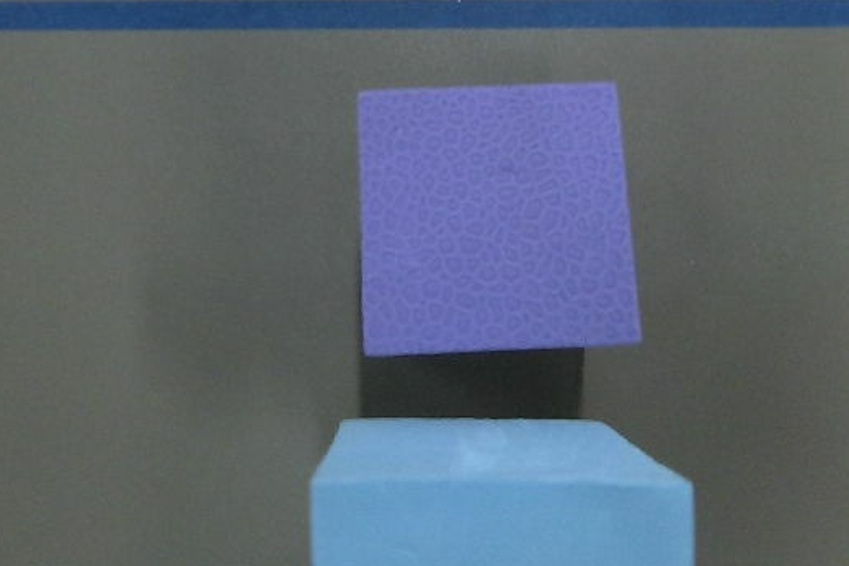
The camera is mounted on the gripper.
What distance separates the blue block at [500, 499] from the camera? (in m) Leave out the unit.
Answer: 0.128
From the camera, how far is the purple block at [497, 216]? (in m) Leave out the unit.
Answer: 0.169
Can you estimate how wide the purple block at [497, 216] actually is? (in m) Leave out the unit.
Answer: 0.060
